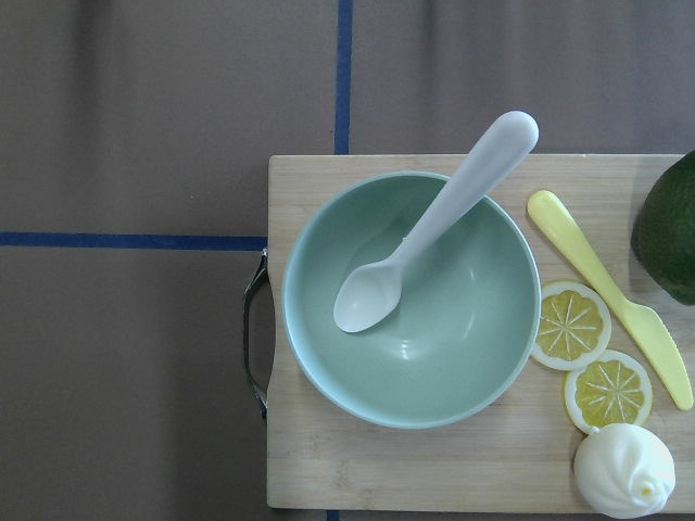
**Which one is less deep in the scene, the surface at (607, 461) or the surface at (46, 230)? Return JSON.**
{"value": "surface at (607, 461)"}

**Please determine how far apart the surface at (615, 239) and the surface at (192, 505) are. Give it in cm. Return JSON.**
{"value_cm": 34.4}

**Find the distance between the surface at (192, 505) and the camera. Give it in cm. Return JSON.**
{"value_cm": 35.5}

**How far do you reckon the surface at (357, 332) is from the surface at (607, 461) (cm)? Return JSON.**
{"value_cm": 17.3}

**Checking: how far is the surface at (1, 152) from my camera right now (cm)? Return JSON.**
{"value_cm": 36.0}

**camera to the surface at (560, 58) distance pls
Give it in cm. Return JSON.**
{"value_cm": 34.8}

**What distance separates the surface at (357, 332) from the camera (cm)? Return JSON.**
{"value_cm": 31.3}

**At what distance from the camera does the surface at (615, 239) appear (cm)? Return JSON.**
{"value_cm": 33.4}

